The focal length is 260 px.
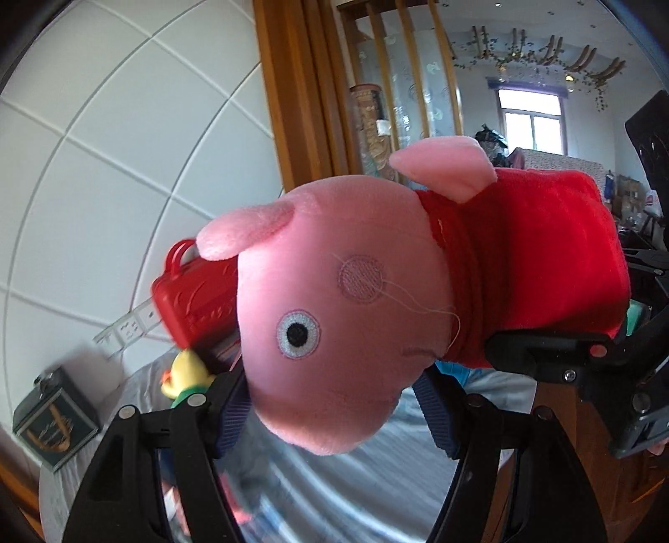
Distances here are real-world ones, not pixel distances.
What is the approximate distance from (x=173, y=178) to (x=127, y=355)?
55.1 centimetres

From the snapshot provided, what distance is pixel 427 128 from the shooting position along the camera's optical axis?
1.300m

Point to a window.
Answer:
[533,125]

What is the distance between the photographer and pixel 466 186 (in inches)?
3.31

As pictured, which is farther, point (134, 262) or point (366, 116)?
point (366, 116)

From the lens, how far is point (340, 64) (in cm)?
91.6

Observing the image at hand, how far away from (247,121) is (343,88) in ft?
1.702

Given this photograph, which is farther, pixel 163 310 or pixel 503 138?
pixel 503 138

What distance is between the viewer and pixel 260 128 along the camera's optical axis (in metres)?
0.840

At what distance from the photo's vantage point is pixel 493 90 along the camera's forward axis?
2.508 meters

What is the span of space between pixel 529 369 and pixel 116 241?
0.808 m

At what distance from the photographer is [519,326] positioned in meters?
0.079

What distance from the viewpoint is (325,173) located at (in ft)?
3.236

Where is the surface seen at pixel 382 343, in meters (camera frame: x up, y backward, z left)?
(-0.020, -0.081, -0.016)

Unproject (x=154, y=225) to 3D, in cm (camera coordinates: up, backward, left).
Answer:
(16.3, -60.1, 52.1)

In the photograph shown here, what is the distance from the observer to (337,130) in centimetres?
100.2

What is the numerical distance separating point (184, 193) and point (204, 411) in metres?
0.793

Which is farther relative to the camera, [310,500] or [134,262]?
[134,262]
